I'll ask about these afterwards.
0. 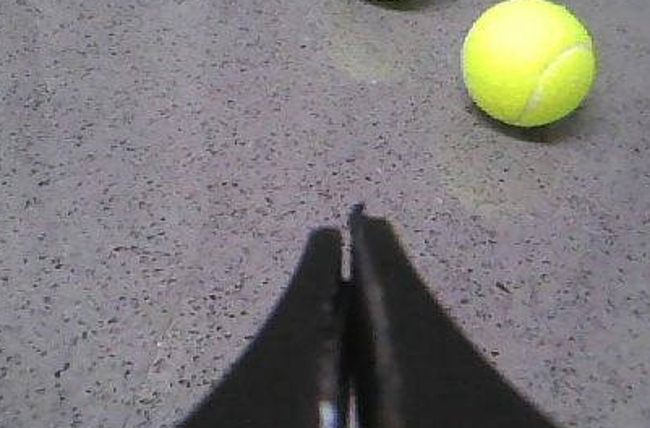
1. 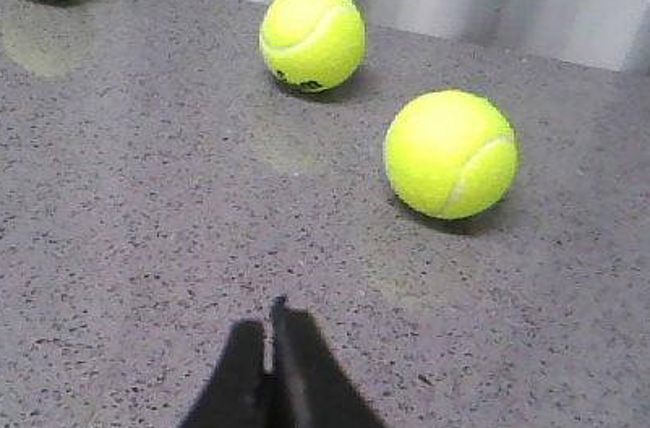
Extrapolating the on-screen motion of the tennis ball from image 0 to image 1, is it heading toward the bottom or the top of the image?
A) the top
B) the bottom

B) the bottom

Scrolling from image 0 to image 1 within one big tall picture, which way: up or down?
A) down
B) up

B) up

